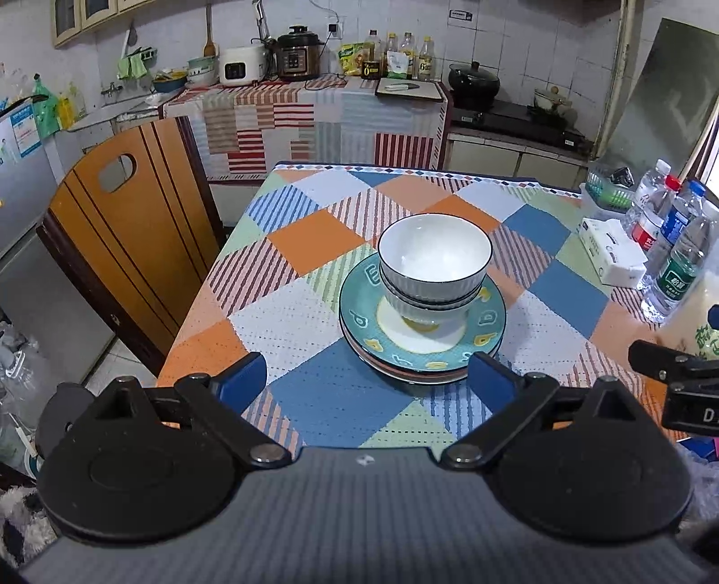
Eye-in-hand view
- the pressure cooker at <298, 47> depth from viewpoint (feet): 4
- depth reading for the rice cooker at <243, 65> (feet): 4
